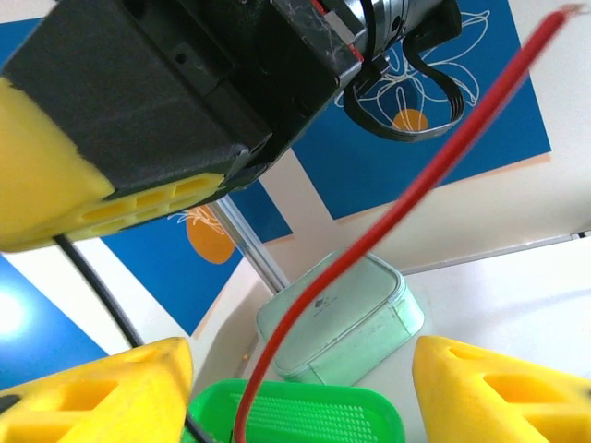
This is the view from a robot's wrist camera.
need distance the spot at (x=34, y=132) to the spot at (x=220, y=364)
(a) 75.6 centimetres (b) 50.7 centimetres
(a)
The spot at (x=328, y=287) vs the spot at (x=274, y=37), which is nearer the lens?
(a) the spot at (x=328, y=287) (b) the spot at (x=274, y=37)
(b)
Find the distance between the spot at (x=220, y=364) and the camera.
(a) 49.1 centimetres (b) 75.6 centimetres
(b)
Between the spot at (x=34, y=132) and the spot at (x=66, y=322), which is nearer the lens?
(a) the spot at (x=66, y=322) (b) the spot at (x=34, y=132)
(b)
